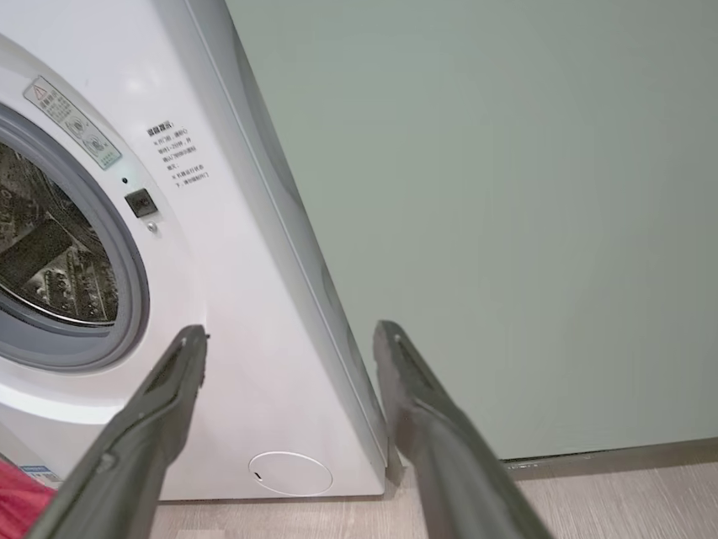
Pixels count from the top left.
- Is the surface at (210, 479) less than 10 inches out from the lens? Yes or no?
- No.
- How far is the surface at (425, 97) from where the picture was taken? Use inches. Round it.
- 11 inches.
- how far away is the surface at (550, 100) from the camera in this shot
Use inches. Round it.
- 11 inches.
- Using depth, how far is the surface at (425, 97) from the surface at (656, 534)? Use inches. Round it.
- 21 inches.
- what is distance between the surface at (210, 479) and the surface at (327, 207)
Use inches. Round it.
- 18 inches.
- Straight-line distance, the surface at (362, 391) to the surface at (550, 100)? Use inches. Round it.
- 13 inches.
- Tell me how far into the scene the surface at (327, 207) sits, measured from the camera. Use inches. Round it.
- 13 inches.
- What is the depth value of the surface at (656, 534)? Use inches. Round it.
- 19 inches.
